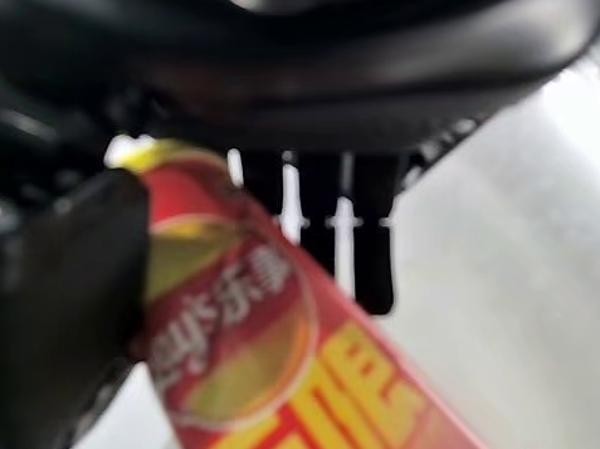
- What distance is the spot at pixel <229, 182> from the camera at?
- 9.8cm
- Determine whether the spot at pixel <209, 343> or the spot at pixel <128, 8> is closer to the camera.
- the spot at pixel <128, 8>
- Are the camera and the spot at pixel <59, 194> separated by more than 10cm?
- no
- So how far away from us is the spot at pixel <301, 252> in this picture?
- 9.7cm
